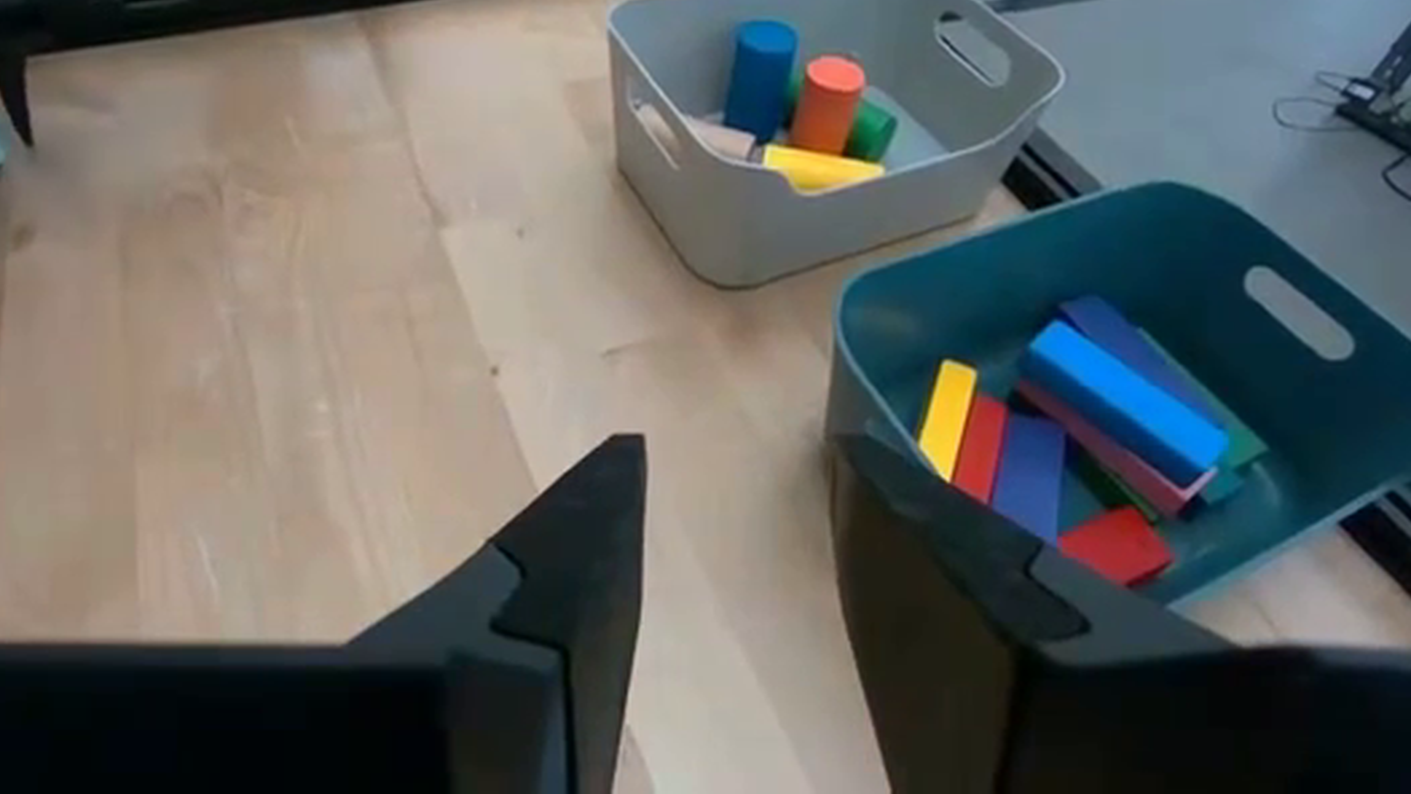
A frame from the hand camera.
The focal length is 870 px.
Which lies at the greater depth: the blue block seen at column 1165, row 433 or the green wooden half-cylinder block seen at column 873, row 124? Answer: the green wooden half-cylinder block
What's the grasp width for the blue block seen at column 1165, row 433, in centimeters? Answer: about 2.5 cm
